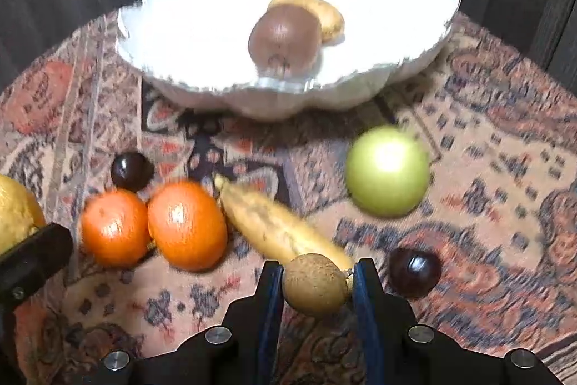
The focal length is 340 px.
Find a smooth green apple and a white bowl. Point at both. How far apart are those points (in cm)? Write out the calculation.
Smooth green apple: at (387, 169), depth ≈ 17.1 cm
White bowl: at (201, 64), depth ≈ 27.1 cm
Difference in the image plane ≈ 16.5 cm
Depth difference = 27.1 − 17.1 = 10.0 cm
Distance = √(difference in the image plane² + depth difference²) = √(16.5² + 10.0²) = 19.3 cm
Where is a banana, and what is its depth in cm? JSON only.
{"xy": [276, 228], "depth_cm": 16.3}
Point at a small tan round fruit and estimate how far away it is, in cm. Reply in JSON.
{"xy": [315, 285], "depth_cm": 10.9}
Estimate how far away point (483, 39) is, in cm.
29.3
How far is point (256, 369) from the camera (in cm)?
6.8
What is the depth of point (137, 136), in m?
0.238
